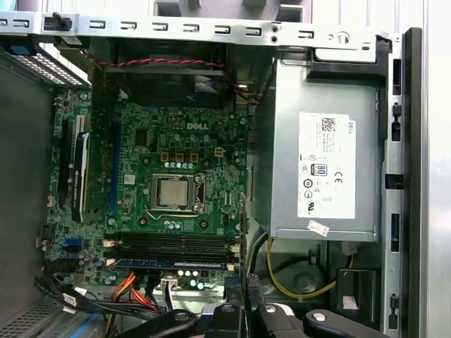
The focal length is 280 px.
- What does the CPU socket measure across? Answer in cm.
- 4.5 centimetres
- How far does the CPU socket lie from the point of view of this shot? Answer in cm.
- 33.9 centimetres
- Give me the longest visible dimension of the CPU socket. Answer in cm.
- 6.7 centimetres
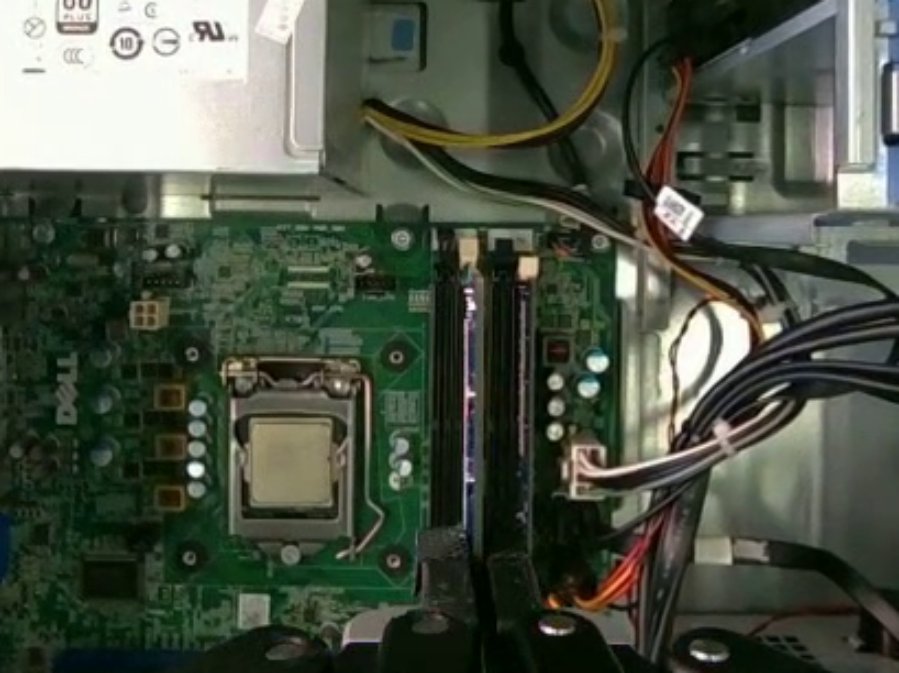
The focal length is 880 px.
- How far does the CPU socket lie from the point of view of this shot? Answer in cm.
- 31.3 centimetres
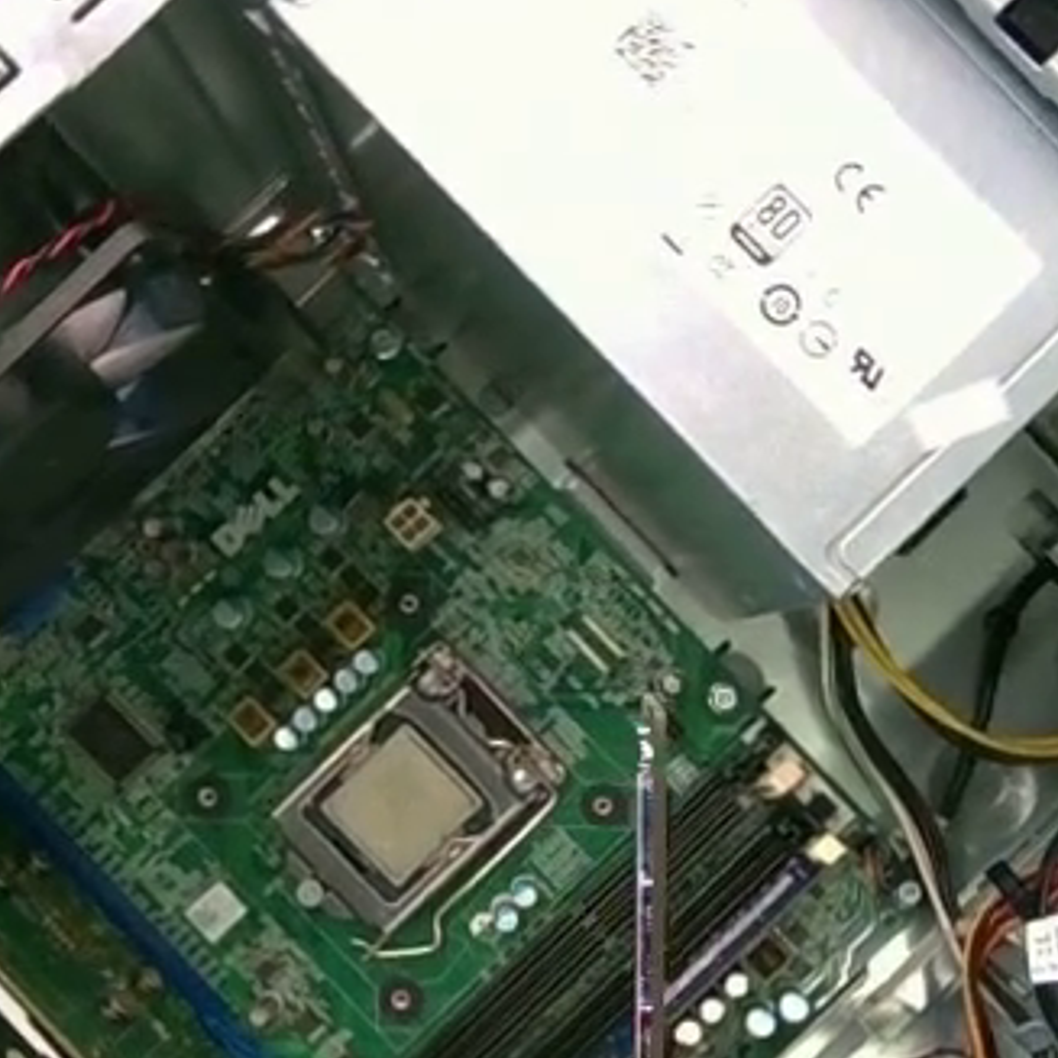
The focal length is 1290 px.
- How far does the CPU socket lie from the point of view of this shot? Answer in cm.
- 33.8 centimetres
